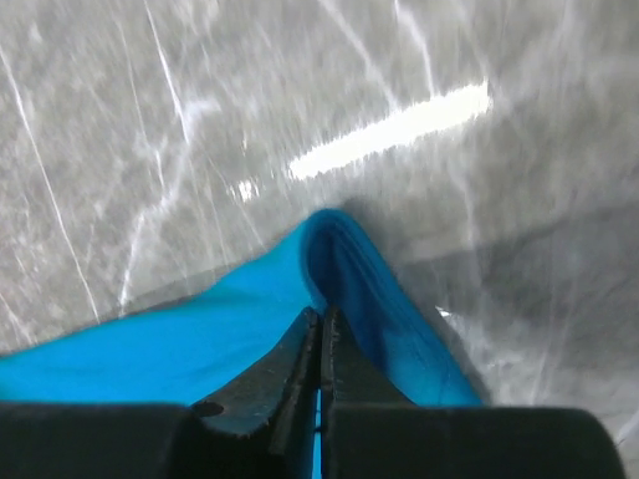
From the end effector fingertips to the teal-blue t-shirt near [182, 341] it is 105 mm.
